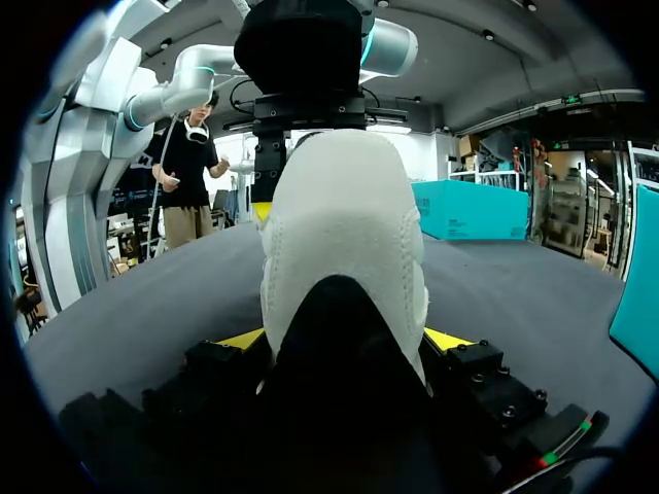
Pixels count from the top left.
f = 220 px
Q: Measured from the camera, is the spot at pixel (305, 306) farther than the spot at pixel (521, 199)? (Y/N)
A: N.
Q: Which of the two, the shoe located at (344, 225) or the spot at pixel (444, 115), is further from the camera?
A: spot at pixel (444, 115)
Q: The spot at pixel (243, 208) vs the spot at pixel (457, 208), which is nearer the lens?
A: spot at pixel (457, 208)
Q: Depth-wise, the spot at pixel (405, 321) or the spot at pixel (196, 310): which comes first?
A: spot at pixel (405, 321)
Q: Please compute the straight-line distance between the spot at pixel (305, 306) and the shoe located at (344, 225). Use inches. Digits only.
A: 1.2
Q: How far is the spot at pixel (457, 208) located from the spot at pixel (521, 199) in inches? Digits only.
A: 9.1
